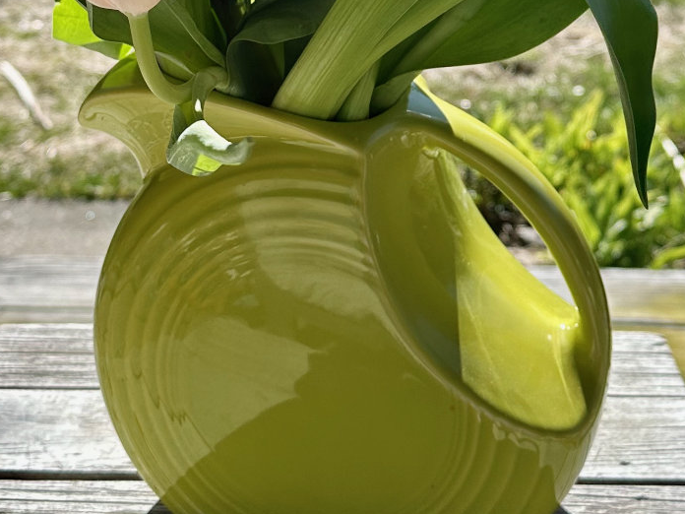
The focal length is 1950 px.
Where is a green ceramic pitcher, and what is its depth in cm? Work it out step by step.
Location: (343, 337)
Opposite edges: (82, 117), (571, 482)
Apparent span = √((571 - 82)² + (482 - 117)²) = 610 px
Real span ≈ 25.3 cm
Depth = focal length · real span / apparent span = 1950 · 25.3 / 610 = 80.9 cm
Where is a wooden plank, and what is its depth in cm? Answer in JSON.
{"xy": [103, 458], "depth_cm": 94.3}
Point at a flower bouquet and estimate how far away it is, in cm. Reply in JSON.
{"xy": [319, 30], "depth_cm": 76.2}
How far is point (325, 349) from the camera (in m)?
0.789
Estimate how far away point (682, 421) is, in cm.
98.6
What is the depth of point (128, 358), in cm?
81.9
